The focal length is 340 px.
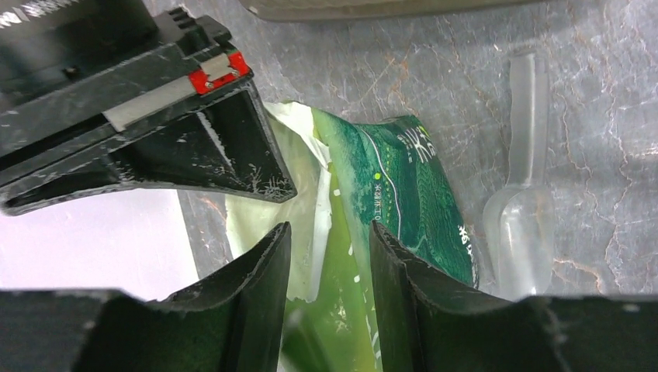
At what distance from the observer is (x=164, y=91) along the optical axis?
0.366 feet

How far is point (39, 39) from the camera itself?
0.10m

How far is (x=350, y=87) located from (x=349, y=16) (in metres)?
0.11

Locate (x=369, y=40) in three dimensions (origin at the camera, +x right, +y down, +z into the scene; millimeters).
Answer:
(37, -153, 350)

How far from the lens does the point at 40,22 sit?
0.09 metres

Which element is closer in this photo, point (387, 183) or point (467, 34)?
point (387, 183)

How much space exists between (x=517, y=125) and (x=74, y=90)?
0.30 metres

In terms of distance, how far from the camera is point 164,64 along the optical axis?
10.6 cm

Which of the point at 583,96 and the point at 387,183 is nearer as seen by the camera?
the point at 387,183

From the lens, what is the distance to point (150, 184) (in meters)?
0.14

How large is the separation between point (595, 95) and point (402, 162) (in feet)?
0.58

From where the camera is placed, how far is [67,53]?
100mm

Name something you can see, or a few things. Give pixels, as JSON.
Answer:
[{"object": "clear scoop", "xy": [519, 221]}]

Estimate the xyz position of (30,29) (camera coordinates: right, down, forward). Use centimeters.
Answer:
(-8.5, -4.4, 9.3)

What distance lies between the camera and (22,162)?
0.11 meters

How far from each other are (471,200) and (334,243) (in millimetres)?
214

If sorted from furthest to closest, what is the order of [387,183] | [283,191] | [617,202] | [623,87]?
[617,202]
[623,87]
[387,183]
[283,191]

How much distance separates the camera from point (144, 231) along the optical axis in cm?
52.8
